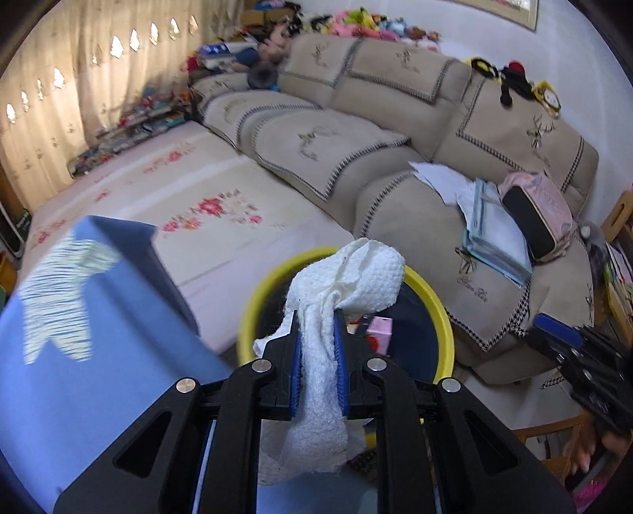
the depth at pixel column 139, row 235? Pixel column 139, row 235 sits about 0.318 m away.
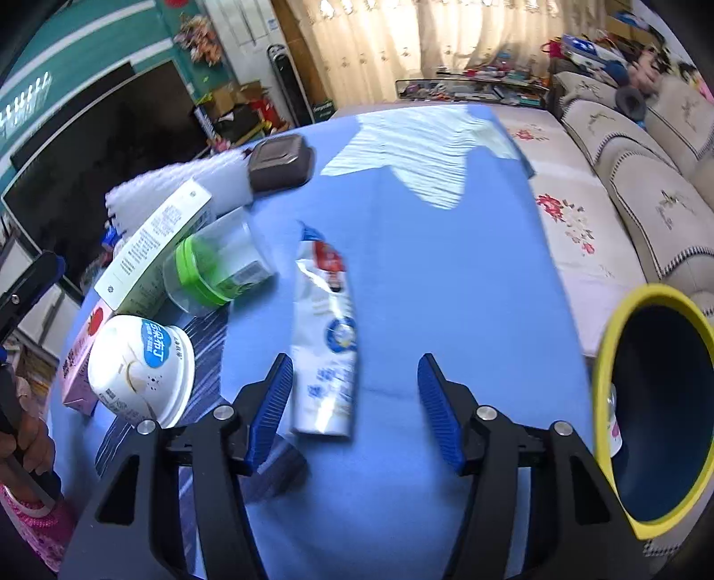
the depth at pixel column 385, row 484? Pixel column 385, row 484 sits about 0.102 m away.
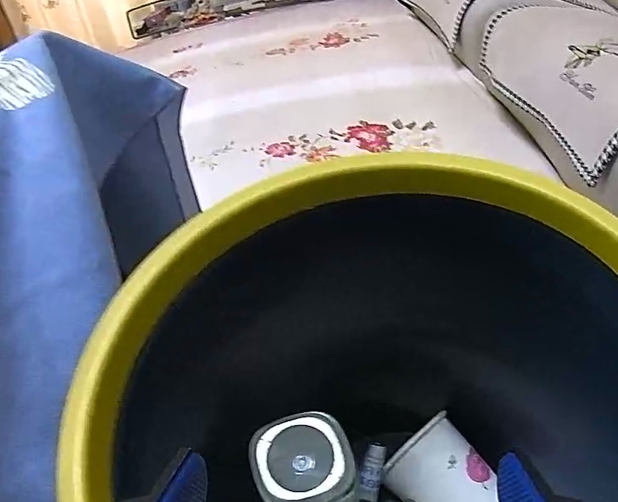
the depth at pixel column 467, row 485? Pixel column 467, row 485 sits about 0.261 m away.
